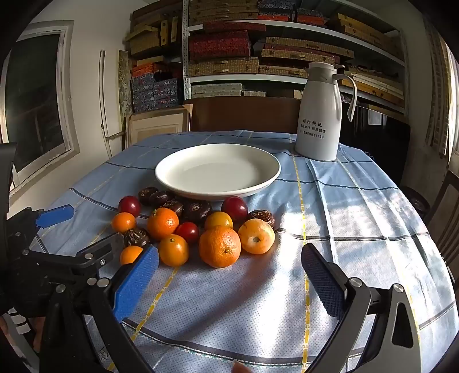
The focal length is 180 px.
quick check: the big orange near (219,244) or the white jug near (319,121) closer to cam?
the big orange
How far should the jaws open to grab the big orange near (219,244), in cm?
4.4cm
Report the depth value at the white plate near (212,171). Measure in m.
0.381m
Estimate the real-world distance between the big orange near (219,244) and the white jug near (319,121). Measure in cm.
42.8cm
